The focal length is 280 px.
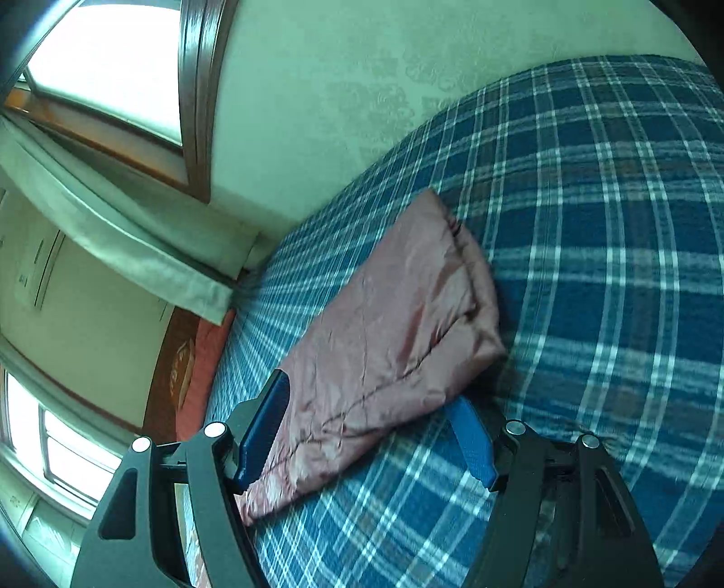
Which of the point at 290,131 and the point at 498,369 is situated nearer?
the point at 498,369

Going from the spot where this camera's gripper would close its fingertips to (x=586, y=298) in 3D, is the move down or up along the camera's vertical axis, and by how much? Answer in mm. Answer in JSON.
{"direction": "up", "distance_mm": 39}

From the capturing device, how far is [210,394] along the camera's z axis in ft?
3.785

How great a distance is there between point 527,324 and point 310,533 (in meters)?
0.221

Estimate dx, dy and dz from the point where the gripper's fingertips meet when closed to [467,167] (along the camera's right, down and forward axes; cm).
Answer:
(7.9, -14.6, 6.0)

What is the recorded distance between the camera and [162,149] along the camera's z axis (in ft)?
1.853

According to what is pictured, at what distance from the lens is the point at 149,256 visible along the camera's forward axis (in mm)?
658

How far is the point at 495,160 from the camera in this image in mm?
164

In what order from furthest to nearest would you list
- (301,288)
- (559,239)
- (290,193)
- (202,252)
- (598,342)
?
(202,252) > (290,193) > (301,288) > (559,239) > (598,342)

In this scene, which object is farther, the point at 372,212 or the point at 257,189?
the point at 257,189

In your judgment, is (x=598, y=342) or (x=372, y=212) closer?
(x=598, y=342)

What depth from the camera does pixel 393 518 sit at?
12.0cm

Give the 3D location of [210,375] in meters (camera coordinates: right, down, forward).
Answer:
(-0.779, 0.351, 1.201)

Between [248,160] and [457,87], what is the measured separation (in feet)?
1.391

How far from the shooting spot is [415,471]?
0.127 meters

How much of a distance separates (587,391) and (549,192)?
106 mm

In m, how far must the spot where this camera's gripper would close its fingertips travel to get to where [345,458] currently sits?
0.067

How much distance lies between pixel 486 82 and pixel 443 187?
140 mm

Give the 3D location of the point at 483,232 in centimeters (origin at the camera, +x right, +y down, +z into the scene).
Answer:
(7.1, -4.4, 15.3)

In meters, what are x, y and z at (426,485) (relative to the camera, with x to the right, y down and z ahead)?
(0.031, 0.091, 0.117)

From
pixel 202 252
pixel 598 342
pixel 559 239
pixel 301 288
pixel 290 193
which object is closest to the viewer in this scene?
pixel 598 342

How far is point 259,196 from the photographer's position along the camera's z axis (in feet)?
1.988

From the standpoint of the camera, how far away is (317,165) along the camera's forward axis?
0.434 metres

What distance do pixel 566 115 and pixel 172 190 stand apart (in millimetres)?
1017

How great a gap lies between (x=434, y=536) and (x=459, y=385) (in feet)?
0.265

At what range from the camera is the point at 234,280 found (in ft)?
2.618

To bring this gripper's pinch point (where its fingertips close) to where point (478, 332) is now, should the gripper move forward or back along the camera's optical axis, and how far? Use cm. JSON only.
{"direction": "back", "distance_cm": 2.9}
